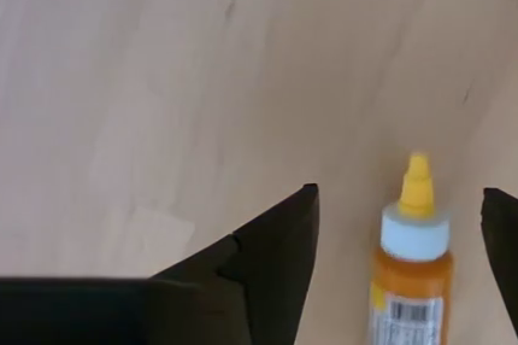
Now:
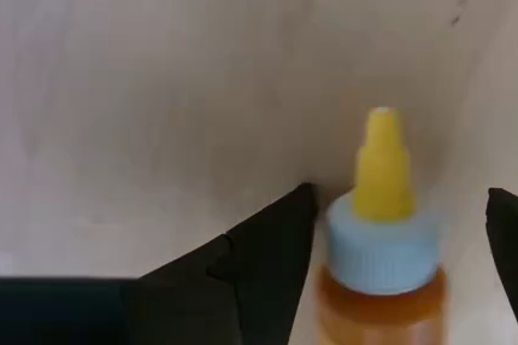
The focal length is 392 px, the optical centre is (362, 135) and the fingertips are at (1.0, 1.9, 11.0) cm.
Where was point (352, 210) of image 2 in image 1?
[396, 212]
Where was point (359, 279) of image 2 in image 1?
[398, 251]
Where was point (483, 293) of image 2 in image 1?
[480, 278]
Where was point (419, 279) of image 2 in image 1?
[436, 255]
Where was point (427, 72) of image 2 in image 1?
[446, 132]
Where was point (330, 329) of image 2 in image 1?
[380, 279]
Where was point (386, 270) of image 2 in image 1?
[415, 247]
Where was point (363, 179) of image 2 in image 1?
[405, 192]
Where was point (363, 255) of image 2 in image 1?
[402, 235]
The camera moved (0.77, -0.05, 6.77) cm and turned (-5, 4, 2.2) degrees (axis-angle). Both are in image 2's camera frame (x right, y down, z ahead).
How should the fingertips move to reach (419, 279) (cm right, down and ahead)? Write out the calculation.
Match in image 1: (436, 255)
Lens distortion: small
Without the rotation = (436, 255) rotated by (5, -4, -2.2) degrees = (410, 215)
Shift in y = 215 - 279 = -64 px
Pixels from centre = 215 - 135 = 80 px
Depth = (focal length * move down - pixels from centre * move ahead) / shift = (392 * (-0.05) - 80 * 6.77) / (-64) = (-19.6 - 541.6) / (-64) = -561.2 / (-64) = 8.8 cm
Right of the camera = (x - centre x) * depth / focal length = (419 - 362) * 8.8 / 392 = 1.3 cm
Down from the camera = (y - centre y) * depth / focal length = (279 - 135) * 8.8 / 392 = 3.2 cm
From the fingertips = (right, down, depth) - fingertips = (1.3, 3.2, 8.8) - (1.0, 1.9, 11.0) = (0.3, 1.3, -2.2) cm
Would closing now pinch that exact spot? yes
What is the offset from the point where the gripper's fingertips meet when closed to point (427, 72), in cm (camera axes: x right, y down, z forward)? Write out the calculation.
Match in image 1: (446, 132)
Lens distortion: small
Without the rotation = (446, 132) rotated by (5, -4, -2.2) degrees = (417, 95)
Shift in y = 95 - 72 = 23 px
Pixels from centre = 95 - 135 = -40 px
Depth = (focal length * move down - pixels from centre * move ahead) / shift = (392 * (-0.05) - (-40) * 6.77) / 23 = (-19.6 - (-270.8)) / 23 = 251.2 / 23 = 10.9 cm
Right of the camera = (x - centre x) * depth / focal length = (427 - 362) * 10.9 / 392 = 1.8 cm
Down from the camera = (y - centre y) * depth / focal length = (72 - 135) * 10.9 / 392 = -1.8 cm
From the fingertips = (right, down, depth) - fingertips = (1.8, -1.8, 10.9) - (1.0, 1.9, 11.0) = (0.8, -3.7, -0.1) cm
Would closing now pinch that exact spot? no
